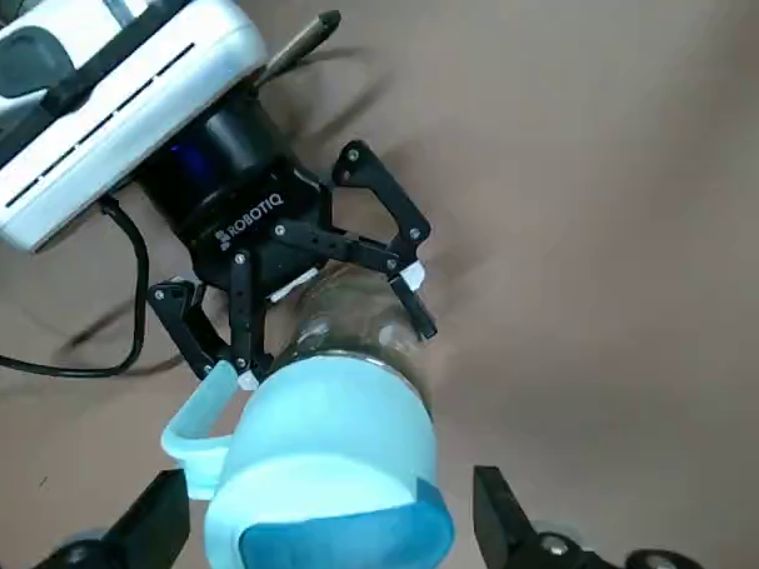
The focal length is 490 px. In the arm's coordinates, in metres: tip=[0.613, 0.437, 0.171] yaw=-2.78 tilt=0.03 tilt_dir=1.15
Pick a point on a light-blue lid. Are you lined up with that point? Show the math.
Light-blue lid: pixel (321, 500)
Where the gripper would land: (333, 472)
Error right in the picture: about 0.001 m
Error up in the picture: about 0.011 m (as if seen from straight overhead; perspective puts the point's pixel below the landing spot)
Picture right, in the arm's axes = (cos(yaw), sin(yaw)) = (cos(-2.78), sin(-2.78)) = (-0.935, -0.354)
Picture up, in the arm's axes = (-sin(yaw), cos(yaw)) = (0.354, -0.935)
Move = error right * picture right + error up * picture up = 0.001 * (-0.935, -0.354) + 0.011 * (0.354, -0.935) = (0.003, -0.011) m
Goal = tip + move = (0.613, 0.437) + (0.003, -0.011) = (0.616, 0.426) m
Distance to move = sqrt(0.003^2 + (-0.011)^2) = 0.011 m
Lined up (within 0.02 m)? 0.011 < 0.02, so yes
